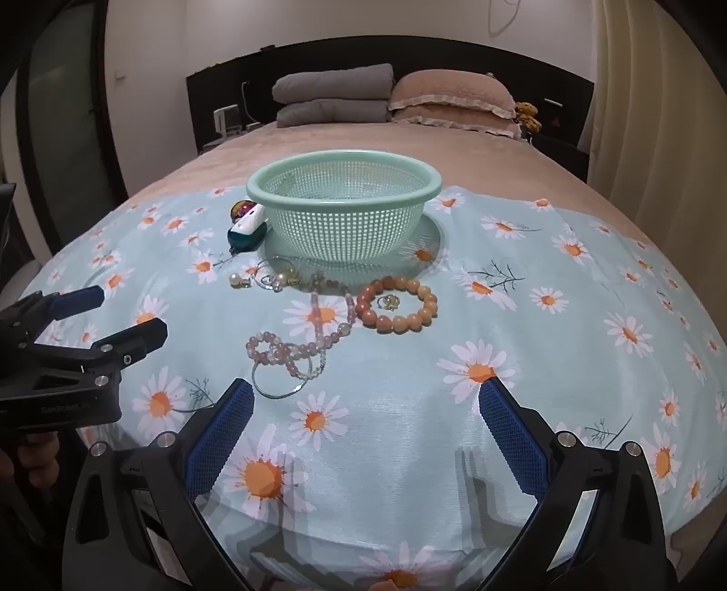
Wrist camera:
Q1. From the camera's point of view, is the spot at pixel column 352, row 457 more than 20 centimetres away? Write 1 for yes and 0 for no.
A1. 0

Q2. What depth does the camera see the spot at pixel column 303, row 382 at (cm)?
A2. 17.9 centimetres

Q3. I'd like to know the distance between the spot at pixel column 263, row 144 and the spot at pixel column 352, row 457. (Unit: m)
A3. 1.024 metres

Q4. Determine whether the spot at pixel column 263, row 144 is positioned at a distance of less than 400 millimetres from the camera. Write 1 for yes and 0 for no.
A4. 0

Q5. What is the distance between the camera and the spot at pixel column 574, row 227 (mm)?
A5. 328 millimetres

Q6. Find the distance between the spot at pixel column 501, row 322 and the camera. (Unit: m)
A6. 0.214 metres

